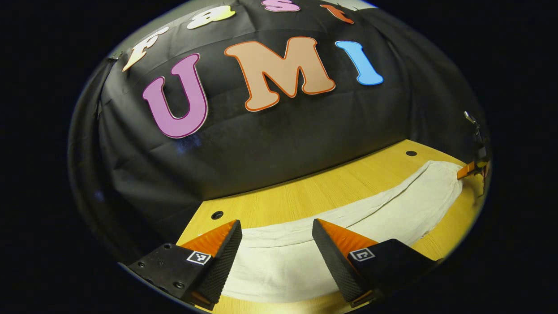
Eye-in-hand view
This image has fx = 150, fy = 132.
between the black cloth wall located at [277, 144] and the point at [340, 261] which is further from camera The black cloth wall located at [277, 144].
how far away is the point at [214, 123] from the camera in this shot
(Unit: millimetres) ~422 mm.
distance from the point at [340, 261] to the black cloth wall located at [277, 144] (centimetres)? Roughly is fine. ~45 cm.
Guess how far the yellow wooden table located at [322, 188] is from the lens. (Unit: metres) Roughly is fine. ~0.45 m.
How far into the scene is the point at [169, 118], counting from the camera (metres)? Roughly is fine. ~0.38 m.
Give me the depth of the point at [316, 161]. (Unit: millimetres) ~544 mm.
